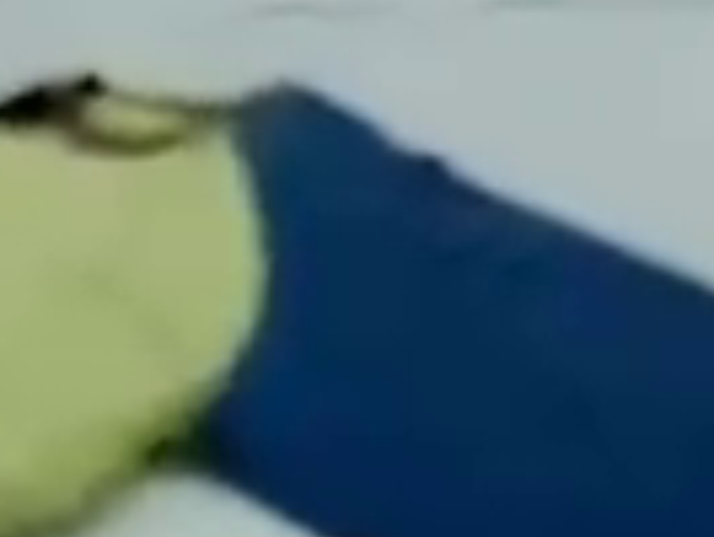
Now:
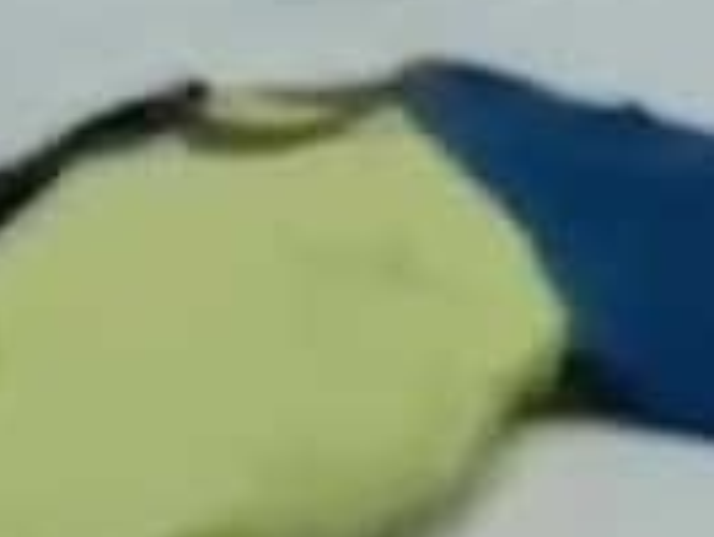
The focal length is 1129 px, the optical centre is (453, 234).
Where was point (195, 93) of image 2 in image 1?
[88, 89]
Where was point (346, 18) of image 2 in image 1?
[288, 33]
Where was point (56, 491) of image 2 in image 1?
out of view
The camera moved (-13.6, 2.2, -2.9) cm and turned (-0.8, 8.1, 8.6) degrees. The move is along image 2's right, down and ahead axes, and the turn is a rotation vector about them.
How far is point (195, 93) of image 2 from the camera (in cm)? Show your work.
Same point in image 1: (88, 89)
Lens distortion: too large to triangulate
Depth ≈ 54.1 cm
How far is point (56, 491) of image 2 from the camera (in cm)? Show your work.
Same point in image 1: out of view, so can't triangulate
Depth ≈ 32.8 cm
